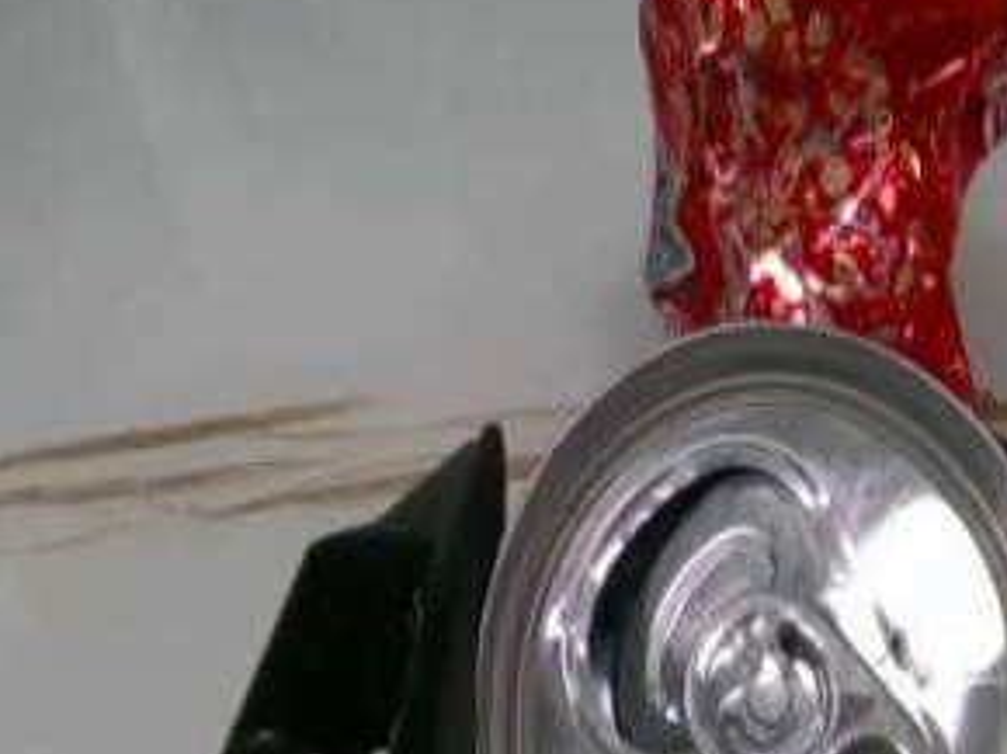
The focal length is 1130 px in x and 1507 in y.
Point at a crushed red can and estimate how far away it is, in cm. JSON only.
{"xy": [831, 33], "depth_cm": 13.6}
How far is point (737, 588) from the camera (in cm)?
10.6
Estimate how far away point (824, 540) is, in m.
0.106
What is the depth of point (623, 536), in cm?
10.7
